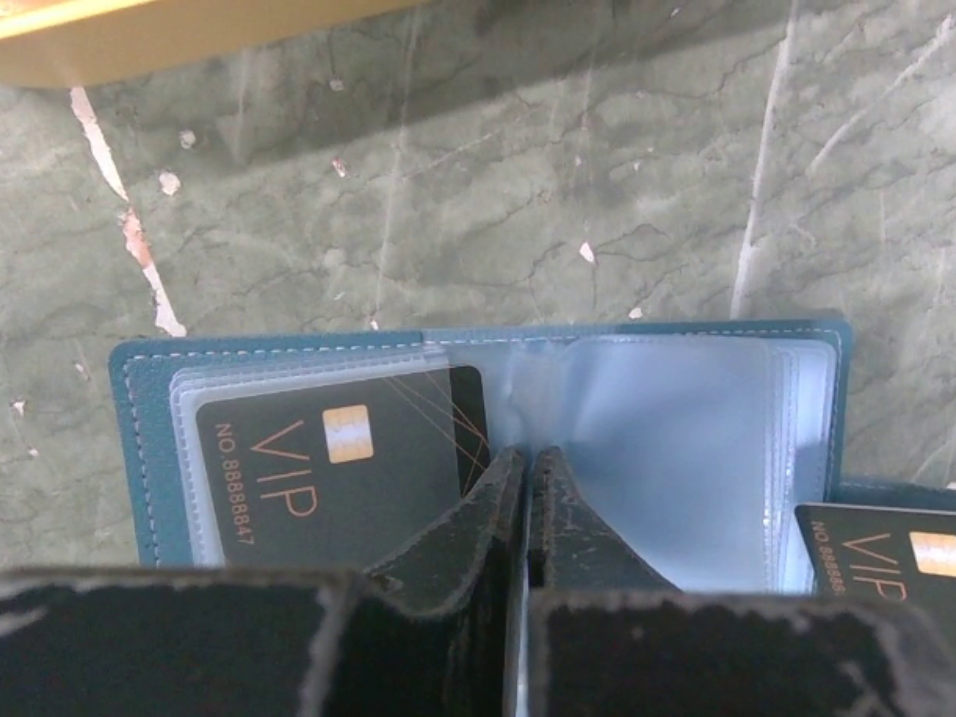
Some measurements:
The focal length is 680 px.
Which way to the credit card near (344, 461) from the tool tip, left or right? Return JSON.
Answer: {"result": "left"}
